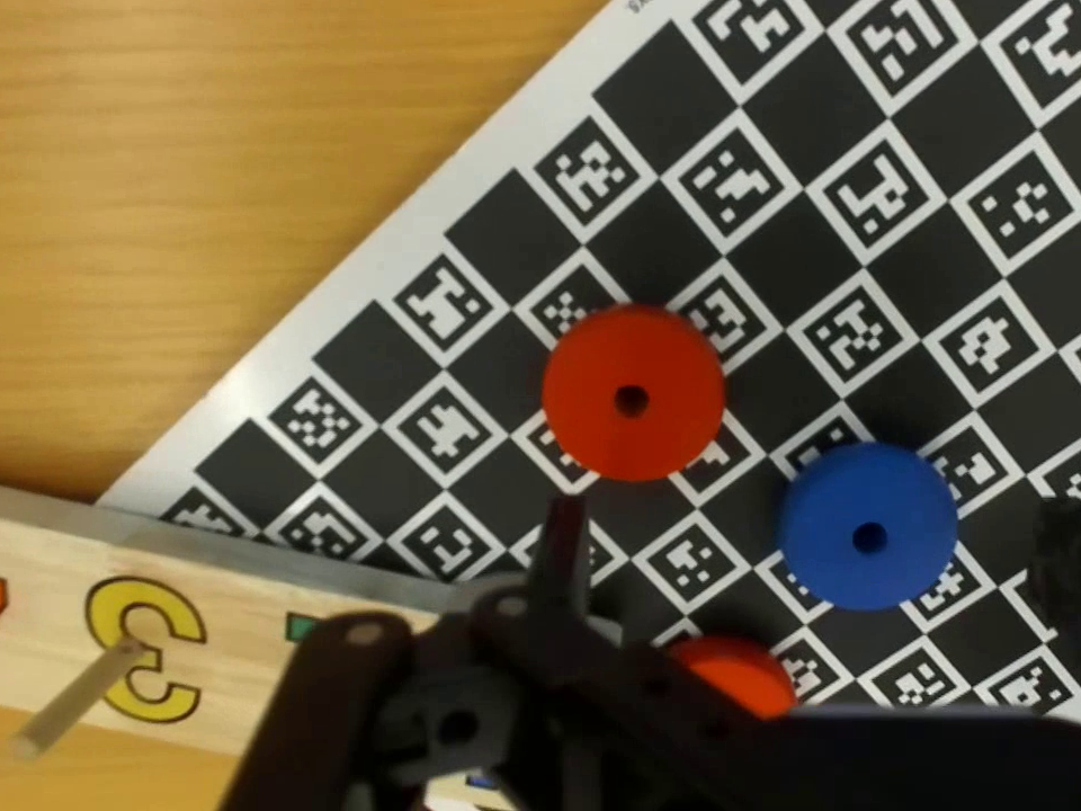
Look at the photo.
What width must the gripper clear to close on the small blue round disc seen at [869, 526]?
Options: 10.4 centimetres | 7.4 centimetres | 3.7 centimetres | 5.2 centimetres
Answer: 3.7 centimetres
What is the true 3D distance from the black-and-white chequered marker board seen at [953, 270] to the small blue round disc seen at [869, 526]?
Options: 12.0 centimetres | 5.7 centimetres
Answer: 5.7 centimetres
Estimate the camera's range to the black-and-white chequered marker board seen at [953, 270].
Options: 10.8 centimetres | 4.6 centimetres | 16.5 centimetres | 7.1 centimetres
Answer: 16.5 centimetres
